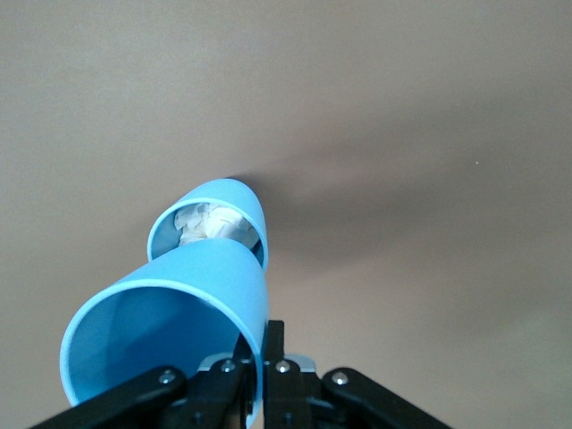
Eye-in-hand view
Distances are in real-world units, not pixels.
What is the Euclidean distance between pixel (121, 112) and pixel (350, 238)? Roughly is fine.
About 234 mm
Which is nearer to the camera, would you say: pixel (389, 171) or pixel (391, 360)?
Pixel (389, 171)
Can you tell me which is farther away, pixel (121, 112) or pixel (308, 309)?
Pixel (308, 309)
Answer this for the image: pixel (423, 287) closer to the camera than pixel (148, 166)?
No
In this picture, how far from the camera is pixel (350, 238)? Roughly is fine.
About 335 mm
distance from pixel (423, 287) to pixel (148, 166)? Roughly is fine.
About 293 mm
